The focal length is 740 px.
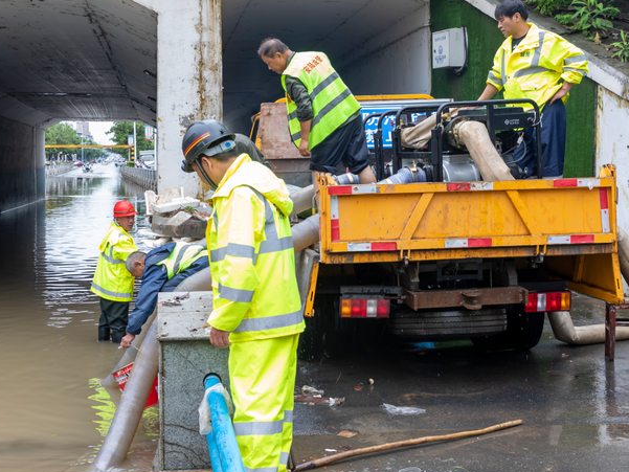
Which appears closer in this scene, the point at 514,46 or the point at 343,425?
the point at 343,425

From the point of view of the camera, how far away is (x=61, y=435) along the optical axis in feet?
17.0

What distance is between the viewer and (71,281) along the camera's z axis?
1179cm

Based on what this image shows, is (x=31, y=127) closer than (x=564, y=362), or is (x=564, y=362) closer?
(x=564, y=362)

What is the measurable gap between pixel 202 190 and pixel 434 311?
606 cm

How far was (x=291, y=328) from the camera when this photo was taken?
3367 millimetres

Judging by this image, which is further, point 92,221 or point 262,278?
point 92,221

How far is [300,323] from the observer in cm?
345

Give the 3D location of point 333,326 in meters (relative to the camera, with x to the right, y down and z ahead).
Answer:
(0.18, 0.86, 7.03)

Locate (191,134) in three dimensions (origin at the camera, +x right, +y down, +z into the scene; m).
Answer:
(-0.59, -0.48, 3.48)

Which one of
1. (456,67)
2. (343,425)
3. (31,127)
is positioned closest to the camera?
(343,425)

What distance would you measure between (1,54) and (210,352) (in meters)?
14.8

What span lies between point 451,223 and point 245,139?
165 centimetres

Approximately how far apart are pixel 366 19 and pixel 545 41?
8610 mm

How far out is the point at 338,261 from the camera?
5.47 metres

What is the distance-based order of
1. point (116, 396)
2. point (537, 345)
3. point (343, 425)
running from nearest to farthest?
1. point (343, 425)
2. point (116, 396)
3. point (537, 345)

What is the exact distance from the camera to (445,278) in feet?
19.1

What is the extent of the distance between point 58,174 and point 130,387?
2880 inches

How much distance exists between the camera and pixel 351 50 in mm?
17086

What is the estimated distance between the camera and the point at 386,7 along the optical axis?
13651mm

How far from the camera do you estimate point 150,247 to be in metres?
8.32

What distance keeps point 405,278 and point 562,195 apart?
4.35 ft

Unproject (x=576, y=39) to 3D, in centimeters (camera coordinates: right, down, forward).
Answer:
(336, -253, 974)
